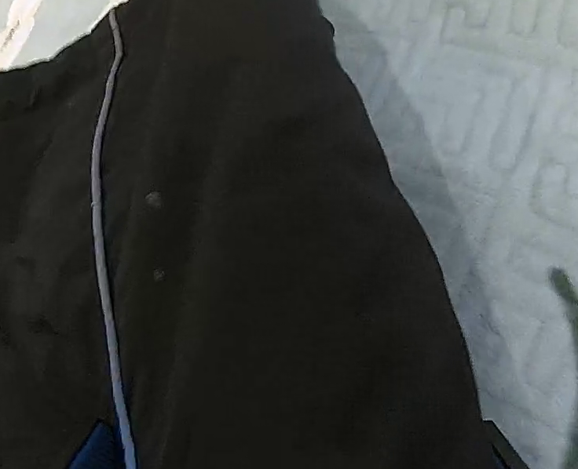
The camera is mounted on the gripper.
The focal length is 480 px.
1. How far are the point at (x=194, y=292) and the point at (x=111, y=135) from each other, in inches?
3.1
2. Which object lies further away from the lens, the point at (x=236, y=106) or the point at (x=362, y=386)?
point at (x=236, y=106)
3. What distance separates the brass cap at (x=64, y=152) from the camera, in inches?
not in this picture
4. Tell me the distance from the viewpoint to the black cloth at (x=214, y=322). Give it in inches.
4.0
